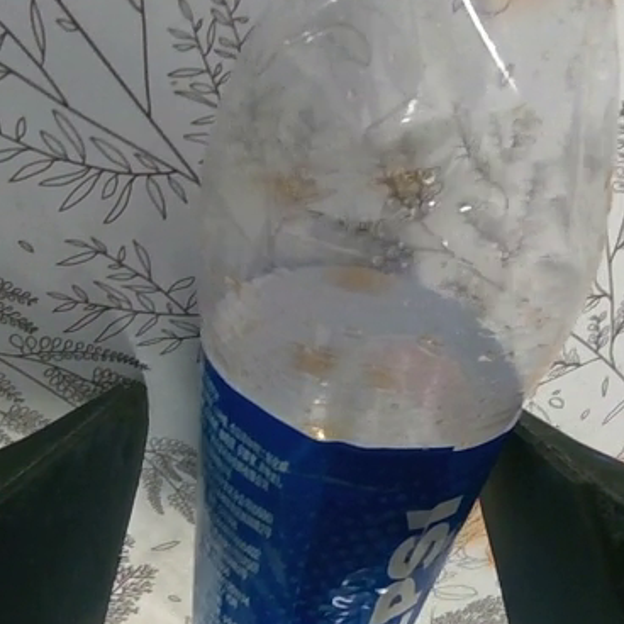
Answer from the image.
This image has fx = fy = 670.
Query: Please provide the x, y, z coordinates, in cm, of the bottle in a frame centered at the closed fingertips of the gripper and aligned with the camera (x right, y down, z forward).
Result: (2.1, -5.2, -2.0)
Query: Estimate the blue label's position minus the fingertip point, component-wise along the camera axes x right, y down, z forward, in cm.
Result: (0.3, 1.6, -4.4)
